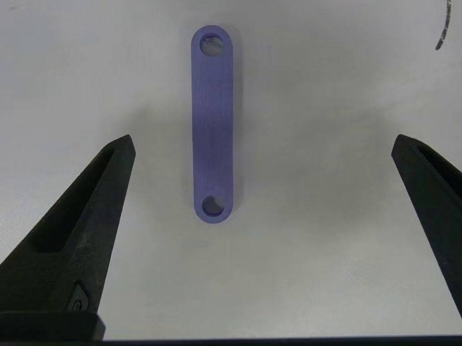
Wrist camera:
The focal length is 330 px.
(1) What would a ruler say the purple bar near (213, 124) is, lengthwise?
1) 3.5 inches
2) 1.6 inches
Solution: 1
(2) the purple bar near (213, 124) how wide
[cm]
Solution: 1.8 centimetres
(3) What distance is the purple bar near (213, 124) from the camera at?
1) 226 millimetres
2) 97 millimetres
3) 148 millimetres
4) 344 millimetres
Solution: 3
